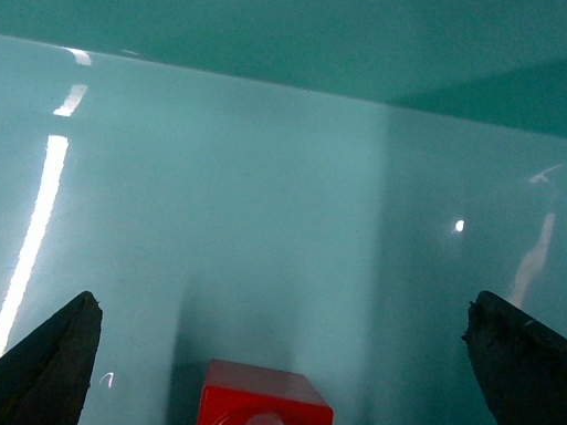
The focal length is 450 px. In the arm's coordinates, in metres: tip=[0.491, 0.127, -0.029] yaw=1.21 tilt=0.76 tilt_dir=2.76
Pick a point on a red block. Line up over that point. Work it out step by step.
Red block: at (262, 407)
Going straight down, the gripper lands at: (265, 299)
Gap right in the image ≈ -0.003 m
Gap up in the image ≈ -0.024 m
Image right, in the arm's axes = (cos(yaw), sin(yaw)) = (cos(1.21), sin(1.21)) = (0.353, 0.936)
Image up, in the arm's axes = (-sin(yaw), cos(yaw)) = (-0.936, 0.353)
Move = gap right × image right + gap up × image up = -0.003 × (0.353, 0.936) + (-0.024) × (-0.936, 0.353) = (0.021, -0.011) m
Target = tip + move = (0.491, 0.127) + (0.021, -0.011) = (0.512, 0.116) m
Distance to move = √(0.021² + (-0.011)²) = 0.024 m
Lined up already (within 0.02 m)? 0.024 ≥ 0.02, so no
